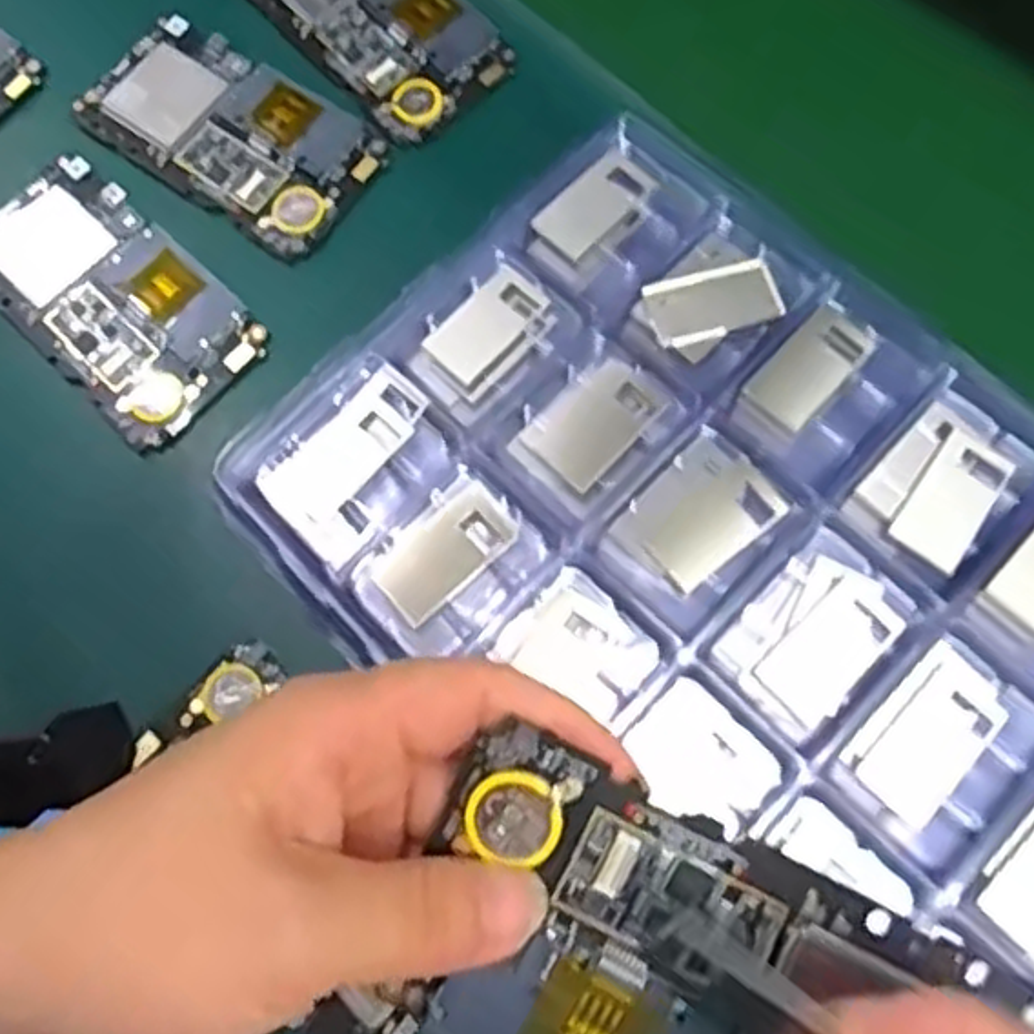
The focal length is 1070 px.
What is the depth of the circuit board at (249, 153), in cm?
44.3
